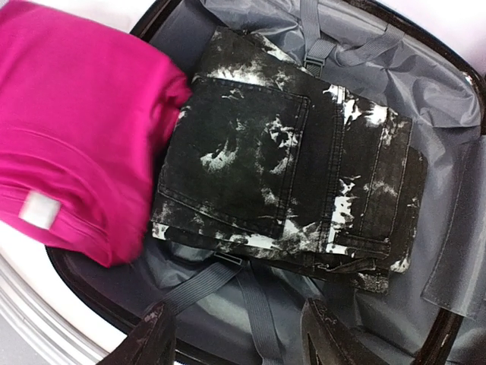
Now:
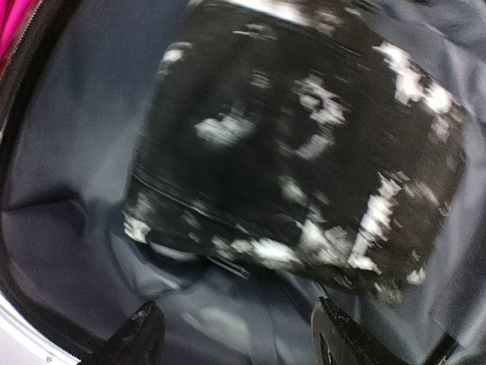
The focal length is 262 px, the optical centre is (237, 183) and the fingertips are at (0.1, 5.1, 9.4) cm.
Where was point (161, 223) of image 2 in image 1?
[178, 223]
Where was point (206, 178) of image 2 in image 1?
[208, 191]
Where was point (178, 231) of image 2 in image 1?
[190, 229]
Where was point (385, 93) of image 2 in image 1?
[332, 120]
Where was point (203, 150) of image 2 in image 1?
[205, 172]
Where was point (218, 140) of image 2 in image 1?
[214, 166]
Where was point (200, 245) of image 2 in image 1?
[207, 240]
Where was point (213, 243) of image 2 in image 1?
[217, 239]
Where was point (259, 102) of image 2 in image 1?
[240, 140]
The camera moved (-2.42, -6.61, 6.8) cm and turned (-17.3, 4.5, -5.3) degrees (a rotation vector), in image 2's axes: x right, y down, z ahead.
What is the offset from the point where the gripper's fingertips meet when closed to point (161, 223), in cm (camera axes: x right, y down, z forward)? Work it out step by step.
In image 1: (178, 223)
Lens distortion: small
With the camera's turn undone = (178, 223) rotated by (17.3, -4.5, 5.3) degrees = (156, 137)
Disparity in y = 137 - 223 = -86 px
Pixels from centre = 137 - 183 = -46 px
Depth = (focal length * move down - pixels from centre * move ahead) / disparity = (262 * (-6.61) - (-46) * 6.8) / (-86) = (-1731.82 - (-312.8)) / (-86) = -1419.02 / (-86) = 16.5 cm
Right of the camera ≈ -5.0 cm
Down from the camera ≈ 2.7 cm
Offset = (right, down, depth) - fingertips = (-5.0, 2.7, 16.5) - (0.1, 5.1, 9.4) = (-5.1, -2.4, 7.1) cm
Between the fingers? no
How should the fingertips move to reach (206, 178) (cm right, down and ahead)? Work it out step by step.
In image 1: (208, 191)
Lens distortion: small
With the camera's turn undone = (208, 191) rotated by (17.3, -4.5, 5.3) degrees = (188, 106)
Disparity in y = 106 - 178 = -72 px
Pixels from centre = 106 - 183 = -77 px
Depth = (focal length * move down - pixels from centre * move ahead) / disparity = (262 * (-6.61) - (-77) * 6.8) / (-72) = (-1731.82 - (-523.6)) / (-72) = -1208.22 / (-72) = 16.8 cm
Right of the camera = (x - centre x) * depth / focal length = (206 - 237) * 16.8 / 262 = -2.0 cm
Down from the camera = (y - centre y) * depth / focal length = (178 - 183) * 16.8 / 262 = -0.3 cm
Offset = (right, down, depth) - fingertips = (-2.0, -0.3, 16.8) - (0.1, 5.1, 9.4) = (-2.1, -5.4, 7.4) cm
Between the fingers? no
